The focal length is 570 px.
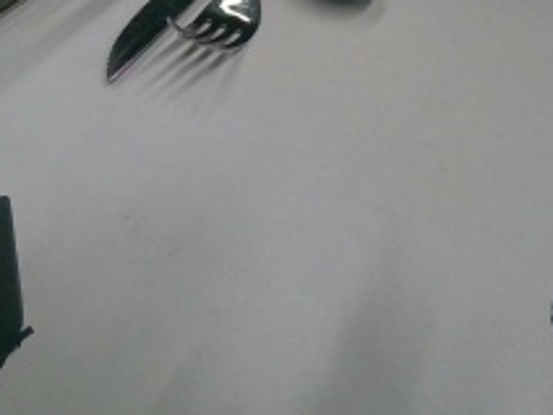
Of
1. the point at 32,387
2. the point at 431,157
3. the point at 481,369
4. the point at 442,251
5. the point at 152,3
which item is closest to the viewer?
the point at 32,387

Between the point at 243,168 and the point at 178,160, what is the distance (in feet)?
0.07

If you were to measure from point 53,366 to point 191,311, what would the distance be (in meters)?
0.04

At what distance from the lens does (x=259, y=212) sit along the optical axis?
0.17 m

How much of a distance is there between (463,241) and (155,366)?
0.10 metres

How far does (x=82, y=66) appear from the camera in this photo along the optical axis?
19.7 centimetres

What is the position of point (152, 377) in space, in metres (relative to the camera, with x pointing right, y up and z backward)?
(-0.030, -0.041, -0.135)

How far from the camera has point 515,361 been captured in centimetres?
15.2

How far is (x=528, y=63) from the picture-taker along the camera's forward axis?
0.23 metres

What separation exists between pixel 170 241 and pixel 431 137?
0.10 meters

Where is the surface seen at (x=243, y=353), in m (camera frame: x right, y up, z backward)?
(-0.008, -0.036, -0.143)

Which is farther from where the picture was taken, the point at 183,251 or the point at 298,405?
the point at 183,251

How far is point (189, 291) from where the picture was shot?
0.15 m

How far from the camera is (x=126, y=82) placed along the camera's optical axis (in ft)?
0.64

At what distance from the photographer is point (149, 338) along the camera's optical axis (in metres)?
0.14

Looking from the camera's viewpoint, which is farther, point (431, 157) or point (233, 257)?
point (431, 157)

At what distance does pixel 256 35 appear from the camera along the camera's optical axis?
0.22 meters

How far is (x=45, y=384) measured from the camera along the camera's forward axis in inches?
5.14

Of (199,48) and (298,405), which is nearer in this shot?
(298,405)

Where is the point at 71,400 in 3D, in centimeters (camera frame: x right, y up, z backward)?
(-4.8, -4.5, -12.9)

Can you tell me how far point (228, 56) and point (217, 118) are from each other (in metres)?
0.03

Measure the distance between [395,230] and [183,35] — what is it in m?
0.11

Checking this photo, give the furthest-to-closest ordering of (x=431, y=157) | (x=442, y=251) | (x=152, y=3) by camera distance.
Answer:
(x=152, y=3)
(x=431, y=157)
(x=442, y=251)
